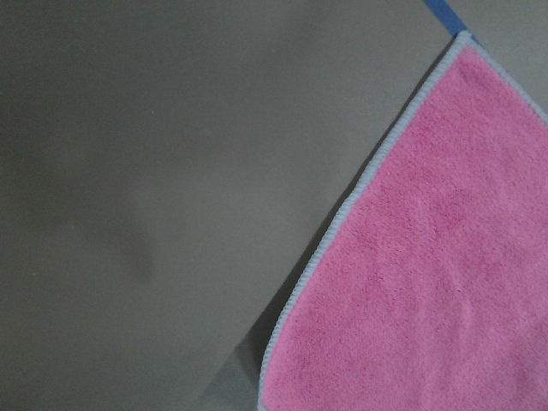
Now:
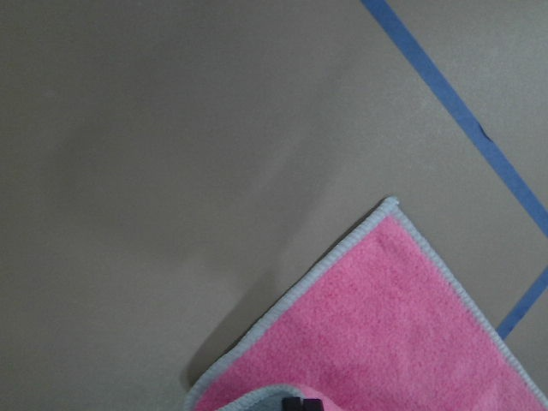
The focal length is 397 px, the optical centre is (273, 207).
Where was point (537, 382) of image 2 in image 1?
out of view
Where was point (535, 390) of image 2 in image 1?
out of view
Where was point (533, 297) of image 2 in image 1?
out of view
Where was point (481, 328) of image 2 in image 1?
out of view
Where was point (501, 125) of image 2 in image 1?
out of view
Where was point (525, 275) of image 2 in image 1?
out of view
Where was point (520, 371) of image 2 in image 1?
out of view
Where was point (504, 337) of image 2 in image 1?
out of view
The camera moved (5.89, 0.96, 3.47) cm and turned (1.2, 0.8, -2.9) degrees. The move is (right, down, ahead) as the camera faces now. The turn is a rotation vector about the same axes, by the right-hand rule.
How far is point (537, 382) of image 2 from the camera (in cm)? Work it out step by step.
Match in image 1: out of view, so can't triangulate
Depth ≈ 24.8 cm
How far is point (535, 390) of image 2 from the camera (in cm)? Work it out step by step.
Match in image 1: out of view, so can't triangulate
Depth ≈ 24.7 cm
